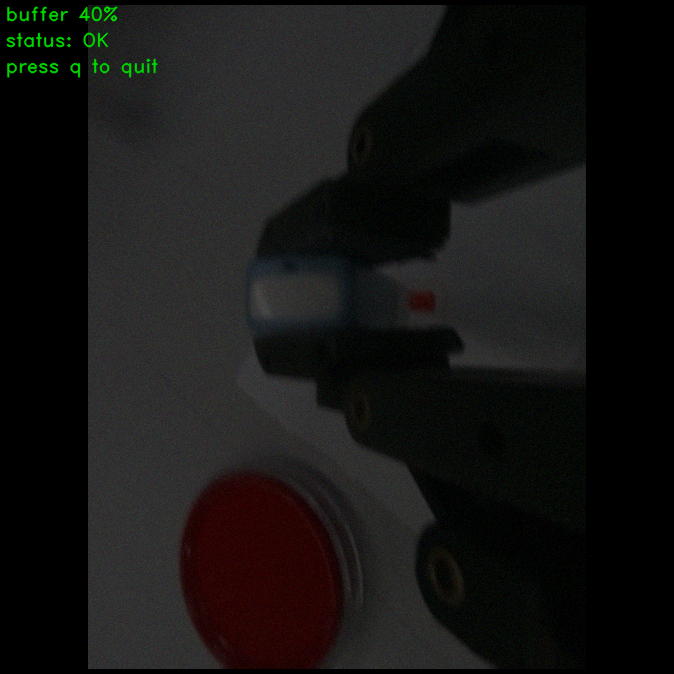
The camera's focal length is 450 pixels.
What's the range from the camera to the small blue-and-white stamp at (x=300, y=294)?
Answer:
0.101m.
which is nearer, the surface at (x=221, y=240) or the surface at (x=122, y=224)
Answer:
The surface at (x=221, y=240).
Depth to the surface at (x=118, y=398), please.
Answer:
0.240m.
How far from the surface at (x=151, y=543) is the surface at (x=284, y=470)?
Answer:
0.096m.
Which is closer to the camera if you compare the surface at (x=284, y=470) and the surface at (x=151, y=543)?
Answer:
The surface at (x=284, y=470).
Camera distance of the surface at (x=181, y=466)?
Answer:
0.211m.
